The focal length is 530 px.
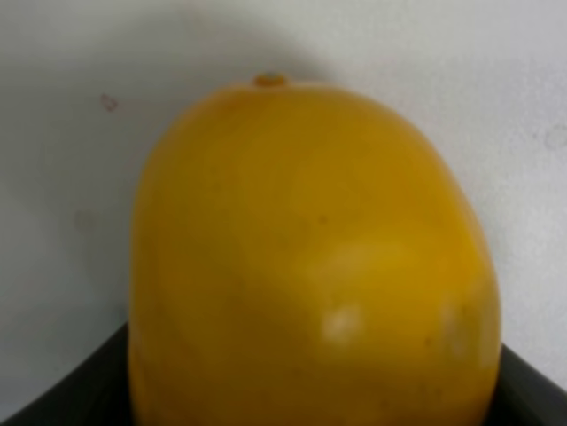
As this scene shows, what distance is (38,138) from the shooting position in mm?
119

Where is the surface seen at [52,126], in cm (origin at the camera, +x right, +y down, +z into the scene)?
(-5.0, -2.0, 11.8)

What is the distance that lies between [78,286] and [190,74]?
5.7cm

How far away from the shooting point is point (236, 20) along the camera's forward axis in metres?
0.111

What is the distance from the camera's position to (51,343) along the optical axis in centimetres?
13.3

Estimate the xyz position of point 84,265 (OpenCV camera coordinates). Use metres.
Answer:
(-0.046, 0.012, 0.127)

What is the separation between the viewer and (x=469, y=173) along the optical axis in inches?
4.66

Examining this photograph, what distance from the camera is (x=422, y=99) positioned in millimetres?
114

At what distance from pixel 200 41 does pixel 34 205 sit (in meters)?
0.053

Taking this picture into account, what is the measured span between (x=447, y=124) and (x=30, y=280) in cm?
10.3

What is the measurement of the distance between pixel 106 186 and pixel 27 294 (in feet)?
0.112

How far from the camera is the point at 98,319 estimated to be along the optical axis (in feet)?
0.429

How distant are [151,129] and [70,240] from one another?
0.109ft

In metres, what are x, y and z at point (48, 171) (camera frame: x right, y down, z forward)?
(-0.052, -0.010, 0.121)

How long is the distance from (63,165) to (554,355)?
0.123 metres

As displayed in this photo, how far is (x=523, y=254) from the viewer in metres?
0.123

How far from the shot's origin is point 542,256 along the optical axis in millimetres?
123

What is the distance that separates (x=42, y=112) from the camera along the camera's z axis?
11.7cm
